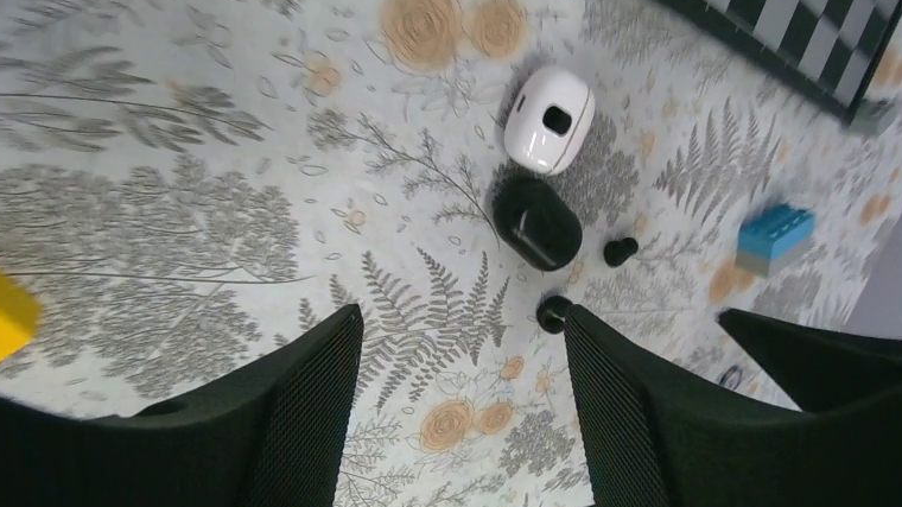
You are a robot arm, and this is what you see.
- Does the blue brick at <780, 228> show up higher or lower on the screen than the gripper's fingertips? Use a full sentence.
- The blue brick at <780, 228> is higher in the camera image.
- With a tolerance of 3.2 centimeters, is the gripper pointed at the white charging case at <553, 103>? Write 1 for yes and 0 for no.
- 0
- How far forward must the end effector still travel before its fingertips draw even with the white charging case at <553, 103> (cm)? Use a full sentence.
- Ignoring sideways offset, the white charging case at <553, 103> is ahead of the fingertips along the gripper's axis by 13.5 centimeters.
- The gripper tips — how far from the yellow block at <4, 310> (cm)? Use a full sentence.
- The straight-line distance between the gripper tips and the yellow block at <4, 310> is 15.0 centimeters.
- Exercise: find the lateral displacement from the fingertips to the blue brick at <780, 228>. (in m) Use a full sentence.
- The lateral offset of the blue brick at <780, 228> from the gripper fingertips is 0.264 meters right.
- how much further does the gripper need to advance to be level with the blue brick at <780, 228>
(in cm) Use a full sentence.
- The remaining forward travel before the fingers are even with the blue brick at <780, 228> is 20.8 centimeters.
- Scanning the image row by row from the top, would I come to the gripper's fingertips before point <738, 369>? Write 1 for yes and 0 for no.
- 1.
